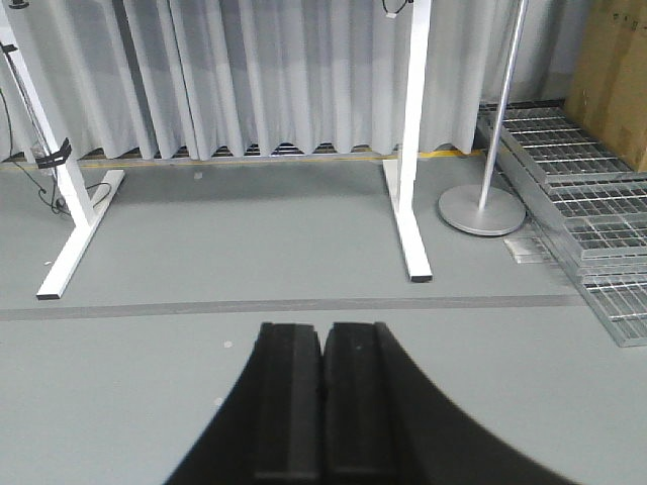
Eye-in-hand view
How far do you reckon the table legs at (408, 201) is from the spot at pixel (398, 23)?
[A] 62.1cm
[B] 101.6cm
A
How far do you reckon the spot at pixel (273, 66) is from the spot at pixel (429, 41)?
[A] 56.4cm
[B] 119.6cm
A
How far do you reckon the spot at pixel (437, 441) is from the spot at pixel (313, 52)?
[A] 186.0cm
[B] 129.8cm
A
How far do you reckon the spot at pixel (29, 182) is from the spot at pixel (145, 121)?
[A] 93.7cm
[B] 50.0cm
B
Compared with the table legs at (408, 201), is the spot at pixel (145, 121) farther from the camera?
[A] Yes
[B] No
A
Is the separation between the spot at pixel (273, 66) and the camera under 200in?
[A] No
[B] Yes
B
